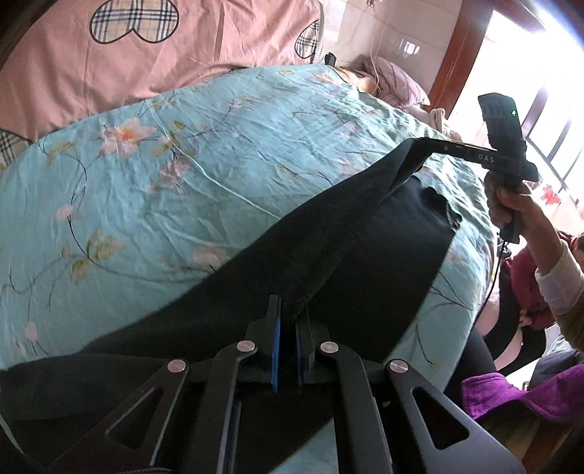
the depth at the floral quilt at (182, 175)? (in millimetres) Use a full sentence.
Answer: The floral quilt at (182, 175) is at a depth of 264 mm.
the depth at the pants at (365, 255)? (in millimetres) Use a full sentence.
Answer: The pants at (365, 255) is at a depth of 218 mm.
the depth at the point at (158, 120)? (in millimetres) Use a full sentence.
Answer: The point at (158, 120) is at a depth of 313 mm.
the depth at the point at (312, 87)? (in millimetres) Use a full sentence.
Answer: The point at (312, 87) is at a depth of 465 mm.
